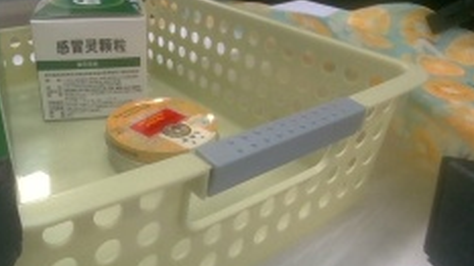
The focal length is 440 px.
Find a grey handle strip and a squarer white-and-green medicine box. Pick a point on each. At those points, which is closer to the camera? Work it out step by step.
Grey handle strip: at (245, 155), depth: about 13.6 cm
Squarer white-and-green medicine box: at (88, 29), depth: about 29.2 cm
Depths: 13.6 < 29.2
Closer: grey handle strip
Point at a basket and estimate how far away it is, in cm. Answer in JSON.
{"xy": [143, 234], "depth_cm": 14.3}
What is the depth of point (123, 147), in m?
0.257
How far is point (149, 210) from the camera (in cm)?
13.8
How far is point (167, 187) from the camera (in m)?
0.126
